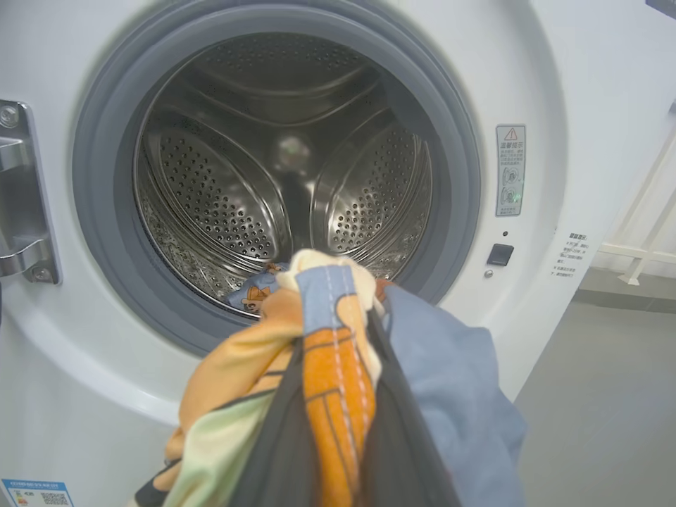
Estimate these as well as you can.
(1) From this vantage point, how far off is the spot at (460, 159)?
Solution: Estimated at 10.8 inches.
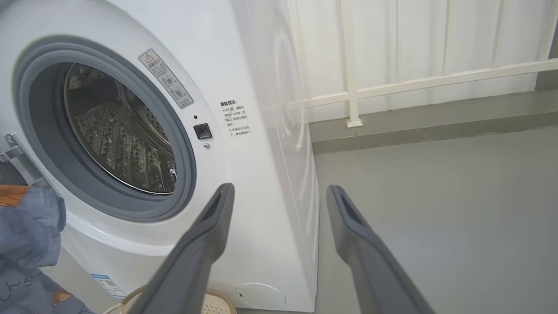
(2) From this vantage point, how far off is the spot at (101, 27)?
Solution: Estimated at 10.3 inches.
